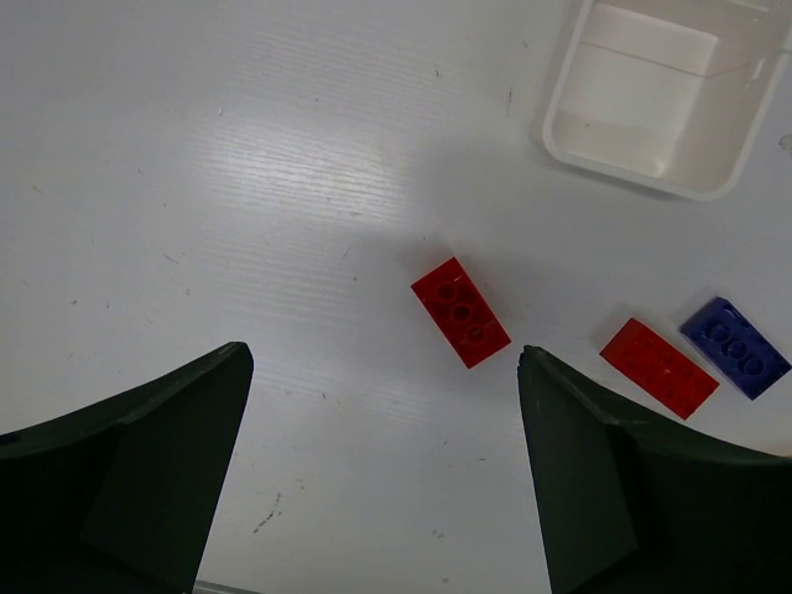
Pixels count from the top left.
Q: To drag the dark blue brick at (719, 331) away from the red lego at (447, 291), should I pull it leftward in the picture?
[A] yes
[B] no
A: B
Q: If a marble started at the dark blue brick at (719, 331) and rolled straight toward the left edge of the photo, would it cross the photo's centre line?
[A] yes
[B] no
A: A
